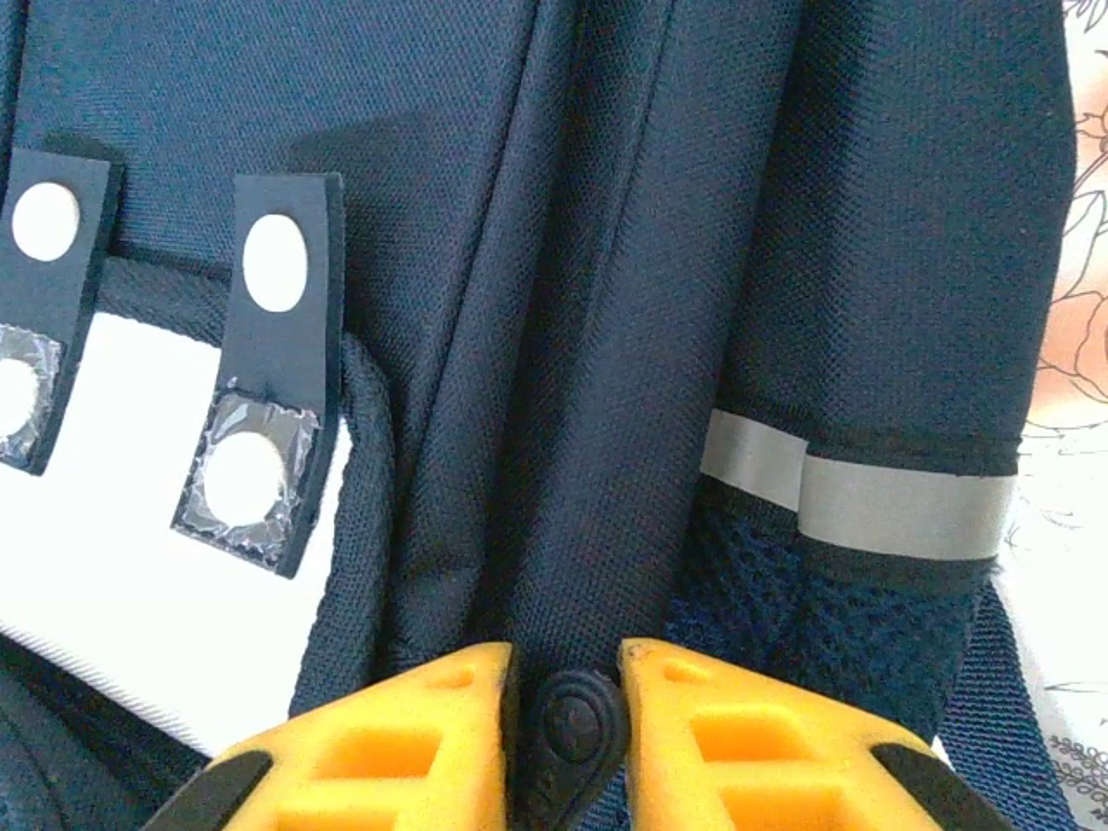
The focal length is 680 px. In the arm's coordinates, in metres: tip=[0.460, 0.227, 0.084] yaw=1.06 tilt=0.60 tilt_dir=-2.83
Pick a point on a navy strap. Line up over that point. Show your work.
Navy strap: at (991, 734)
Spot straight below the gripper: (567, 672)
Error right in the image ≈ 0.057 m
Error up in the image ≈ -0.026 m
Image right, in the arm's axes = (cos(yaw), sin(yaw)) = (cos(1.06), sin(1.06)) = (0.489, 0.872)
Image up, in the arm's axes = (-sin(yaw), cos(yaw)) = (-0.872, 0.489)
Move = error right × image right + error up × image up = 0.057 × (0.489, 0.872) + (-0.026) × (-0.872, 0.489) = (0.051, 0.037) m
Goal = tip + move = (0.460, 0.227) + (0.051, 0.037) = (0.511, 0.264) m
Length of the move = √(0.051² + 0.037²) = 0.063 m
Lined up already (within 0.02 m)? 0.063 ≥ 0.02, so no
